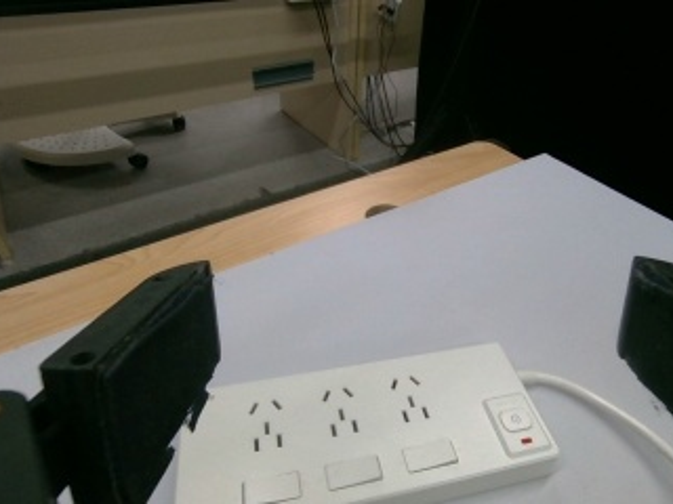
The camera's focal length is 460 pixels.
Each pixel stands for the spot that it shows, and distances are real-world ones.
direct distance the spot at (371, 97)–the spot at (240, 410): 161.1 centimeters
nearer to lens (the spot at (240, 410) / the spot at (371, 97)): the spot at (240, 410)
depth reading for the spot at (510, 164): 60.4 centimeters
distant one of the spot at (179, 469), the spot at (457, 192): the spot at (457, 192)
distance camera to the spot at (53, 82): 121.1 centimeters
range to the spot at (598, 192): 51.8 centimeters
